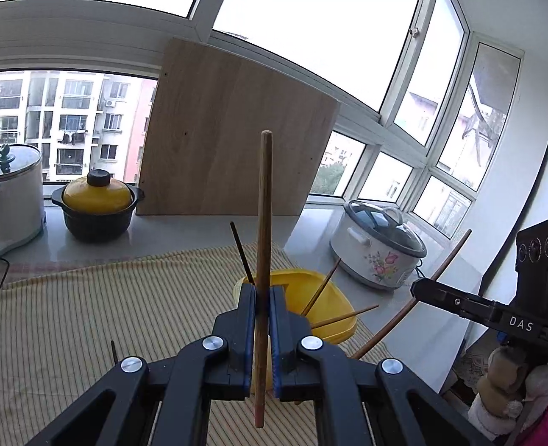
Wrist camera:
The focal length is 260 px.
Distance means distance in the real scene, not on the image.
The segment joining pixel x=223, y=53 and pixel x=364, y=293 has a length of 26.4 in.
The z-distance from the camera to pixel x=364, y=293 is 24.9 in.
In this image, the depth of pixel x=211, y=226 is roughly 25.4 in.
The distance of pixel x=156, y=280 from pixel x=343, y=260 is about 18.1 in.
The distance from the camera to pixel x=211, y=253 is 21.0 in.
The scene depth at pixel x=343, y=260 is 26.0 in.
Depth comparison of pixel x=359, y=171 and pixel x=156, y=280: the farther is pixel x=359, y=171.
